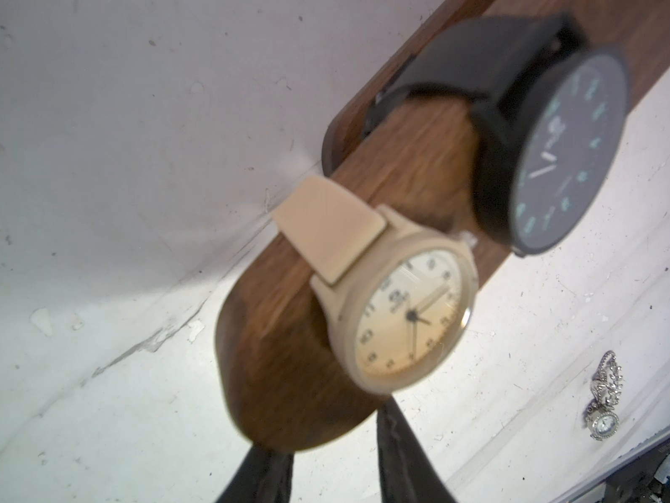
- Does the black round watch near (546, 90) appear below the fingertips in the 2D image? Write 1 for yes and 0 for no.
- 0
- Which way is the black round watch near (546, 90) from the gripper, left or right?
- right
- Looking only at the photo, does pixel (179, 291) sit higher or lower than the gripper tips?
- higher
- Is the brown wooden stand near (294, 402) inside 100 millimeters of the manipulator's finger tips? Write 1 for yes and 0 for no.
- 1
